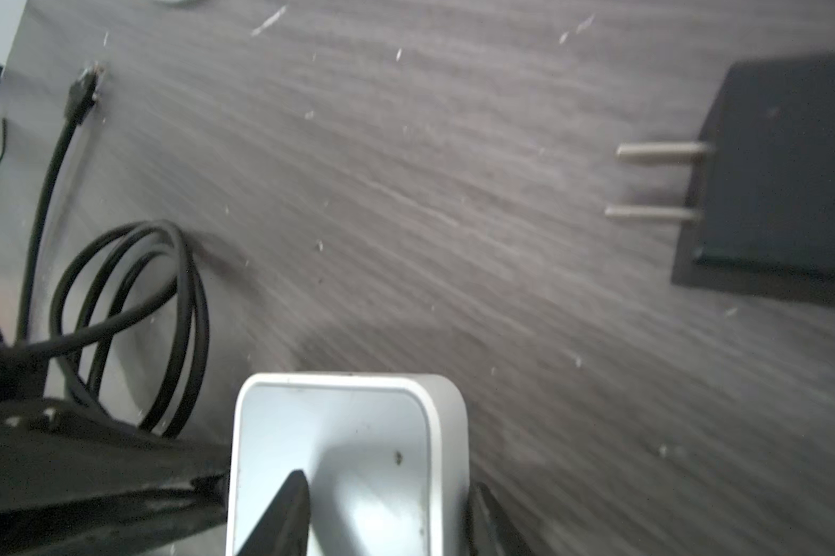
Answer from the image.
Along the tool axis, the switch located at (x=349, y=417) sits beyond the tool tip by 0.8 centimetres.
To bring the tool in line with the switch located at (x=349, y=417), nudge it left.
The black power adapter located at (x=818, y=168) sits 5.5 centimetres from the camera.
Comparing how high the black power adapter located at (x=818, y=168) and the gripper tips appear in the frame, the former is higher.
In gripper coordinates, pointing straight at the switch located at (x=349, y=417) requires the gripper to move up.
